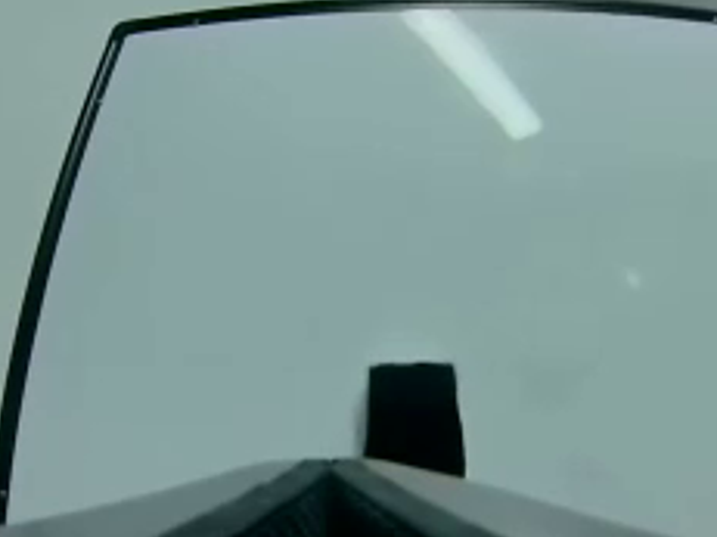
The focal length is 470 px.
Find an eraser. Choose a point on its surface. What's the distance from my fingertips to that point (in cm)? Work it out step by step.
Where the fingertips would meet: pixel (305, 440), depth ≈ 10.7 cm
Eraser: pixel (414, 420), depth ≈ 24.8 cm
Ahead = object depth - fingertip depth = 24.8 - 10.7 = 14.1 cm
Right of the fingertips ≈ 5.2 cm
Down from the fingertips ≈ 5.9 cm
Total distance = √(ahead² + right² + down²) = √(14.1² + 5.2² + 5.9²) = 16.1 cm
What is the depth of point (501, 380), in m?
0.279
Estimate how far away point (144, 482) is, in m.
0.274
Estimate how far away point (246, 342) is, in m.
0.308
